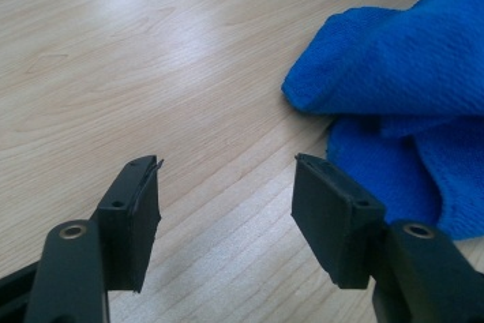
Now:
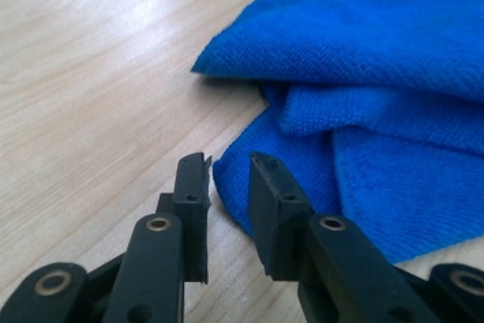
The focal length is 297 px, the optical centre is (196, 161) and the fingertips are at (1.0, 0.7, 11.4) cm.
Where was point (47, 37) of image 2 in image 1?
[129, 55]
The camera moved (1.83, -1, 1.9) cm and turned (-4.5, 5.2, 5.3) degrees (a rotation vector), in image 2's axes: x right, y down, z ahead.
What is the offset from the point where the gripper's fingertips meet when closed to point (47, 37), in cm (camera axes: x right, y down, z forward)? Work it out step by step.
Match in image 1: (129, 55)
Lens distortion: small
Corrected for the turn = (129, 55) rotated by (4.5, -5.2, -5.3) degrees = (86, 33)
Disparity in x = 86 - 47 = 39 px
Pixels from centre = 86 - 196 = -110 px
Depth = (focal length × move right - pixels from centre × move ahead) / disparity = (297 × 1.83 - (-110) × 1.9) / 39 = (543.51 - (-209)) / 39 = 752.51 / 39 = 19.3 cm
Right of the camera = (x - centre x) × depth / focal length = (47 - 196) × 19.3 / 297 = -9.7 cm
Down from the camera = (y - centre y) × depth / focal length = (37 - 161) × 19.3 / 297 = -8.1 cm
Offset = (right, down, depth) - fingertips = (-9.7, -8.1, 19.3) - (1.0, 0.7, 11.4) = (-10.7, -8.8, 7.9) cm
Would closing now pinch that exact spot? no
